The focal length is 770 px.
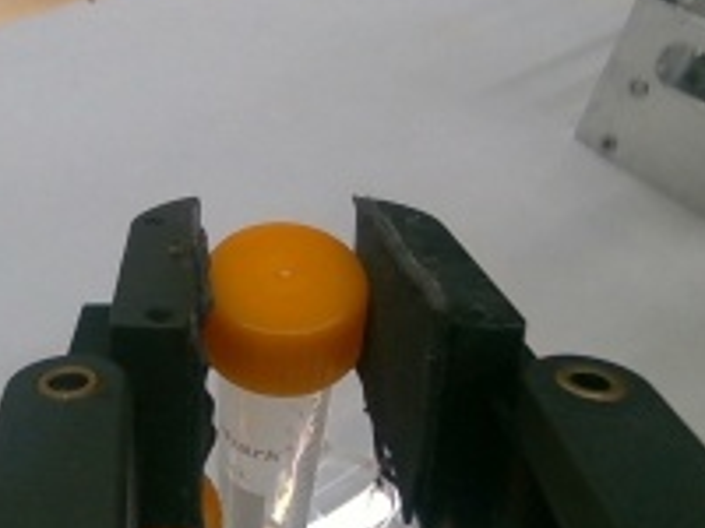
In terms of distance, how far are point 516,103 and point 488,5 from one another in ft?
0.32

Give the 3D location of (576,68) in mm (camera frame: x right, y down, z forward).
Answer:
(112, -101, 424)

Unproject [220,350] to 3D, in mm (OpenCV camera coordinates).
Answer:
(-17, 11, 96)

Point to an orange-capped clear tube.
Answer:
(283, 308)

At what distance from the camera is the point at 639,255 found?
333 millimetres

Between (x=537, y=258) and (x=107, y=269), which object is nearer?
(x=107, y=269)

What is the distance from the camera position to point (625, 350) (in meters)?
0.30

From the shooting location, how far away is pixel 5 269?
0.27m

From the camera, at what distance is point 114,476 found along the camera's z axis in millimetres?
58

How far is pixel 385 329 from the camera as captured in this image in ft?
0.32

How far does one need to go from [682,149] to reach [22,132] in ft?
0.93

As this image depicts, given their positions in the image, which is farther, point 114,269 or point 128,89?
point 128,89

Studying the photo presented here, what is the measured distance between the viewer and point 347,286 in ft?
0.33

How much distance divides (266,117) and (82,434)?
309mm

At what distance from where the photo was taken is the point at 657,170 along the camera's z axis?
35.8 centimetres

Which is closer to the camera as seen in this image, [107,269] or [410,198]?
[107,269]

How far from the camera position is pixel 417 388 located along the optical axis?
8.5 cm

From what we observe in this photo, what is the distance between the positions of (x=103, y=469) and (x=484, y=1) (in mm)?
447
